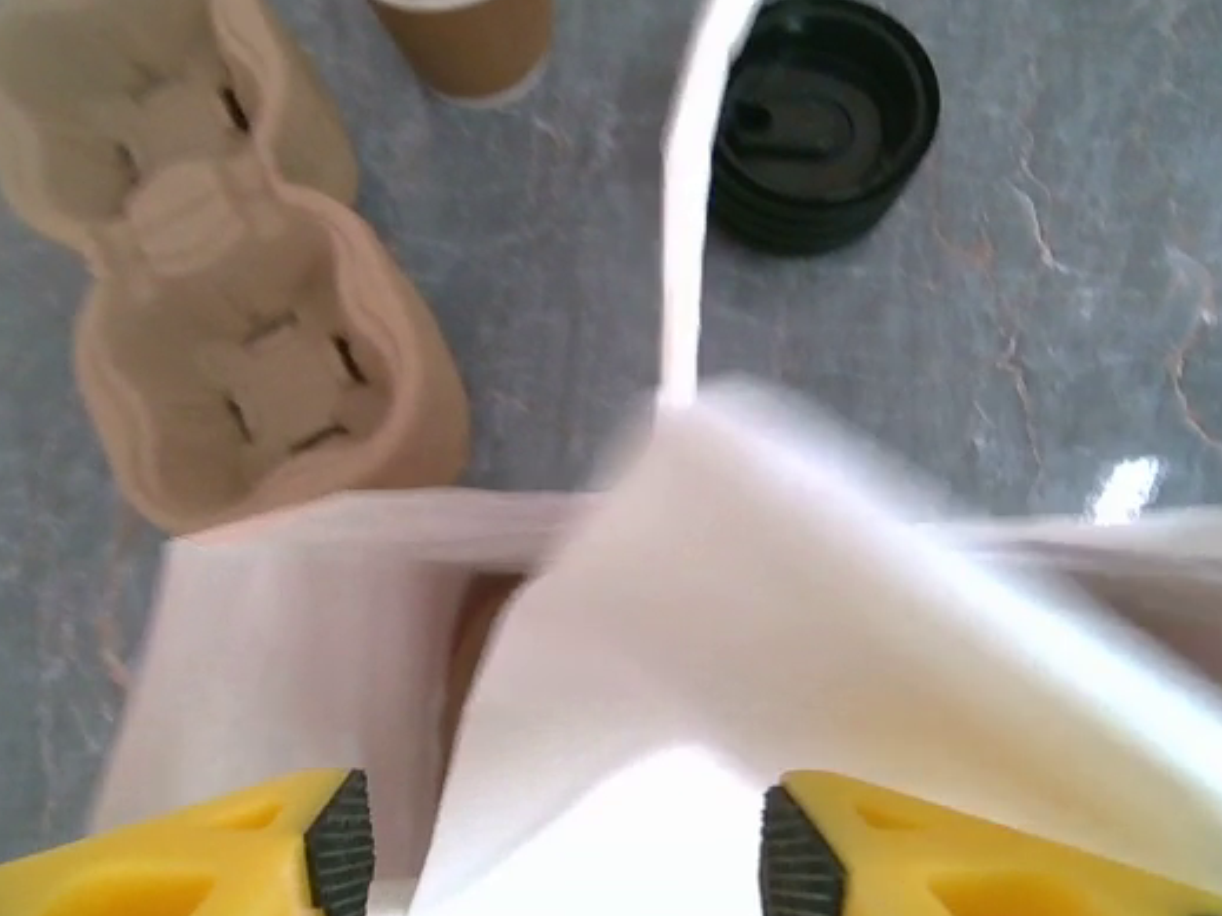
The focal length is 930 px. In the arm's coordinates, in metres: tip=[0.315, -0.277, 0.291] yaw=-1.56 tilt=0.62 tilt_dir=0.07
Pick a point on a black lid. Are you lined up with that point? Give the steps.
Black lid: at (834, 100)
Where the gripper would land if lowered straight down: (603, 675)
Offset right in the picture ≈ 0.094 m
Offset up in the picture ≈ 0.218 m
Picture right, in the arm's axes = (cos(yaw), sin(yaw)) = (cos(-1.56), sin(-1.56)) = (0.011, -1.000)
Picture up, in the arm's axes = (-sin(yaw), cos(yaw)) = (1.000, 0.011)
Move = offset right × picture right + offset up × picture up = 0.094 × (0.011, -1.000) + 0.218 × (1.000, 0.011) = (0.219, -0.092) m
Target = tip + move = (0.315, -0.277) + (0.219, -0.092) = (0.534, -0.369) m
Distance to move = √(0.219² + (-0.092)²) = 0.238 m
Lined up (within 0.02 m)? 0.238 ≥ 0.02, so no
